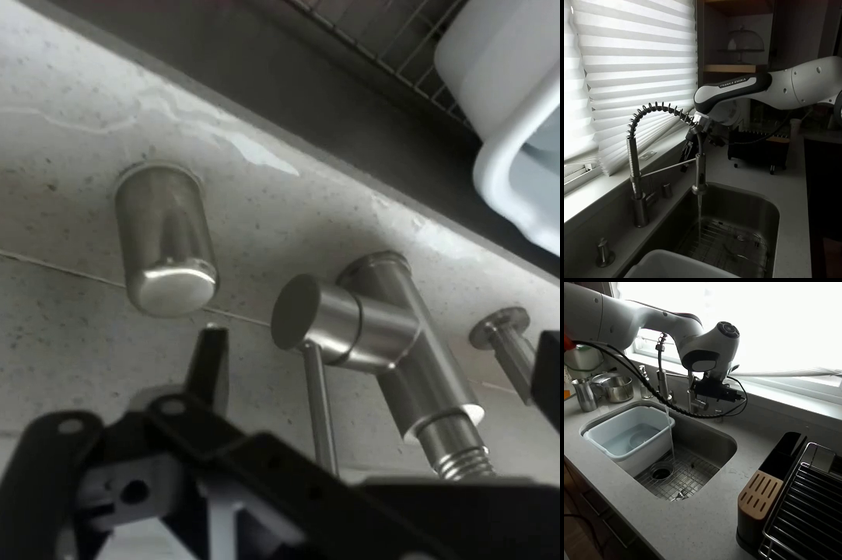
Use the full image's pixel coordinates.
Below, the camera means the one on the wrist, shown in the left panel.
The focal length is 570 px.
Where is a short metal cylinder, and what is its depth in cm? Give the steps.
Position in the image: (168, 245)
Endpoints: (121, 245), (209, 233)
Size in pixels = √((209 − 121)² + (245 − 233)²) = 89 px
Physical size ≈ 4.0 cm
Depth = focal length × physical size ÷ size in pixels = 570 × 4.0 ÷ 89 = 25.6 cm
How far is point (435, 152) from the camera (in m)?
0.49
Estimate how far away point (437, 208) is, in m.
0.39
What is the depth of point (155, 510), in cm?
11.6
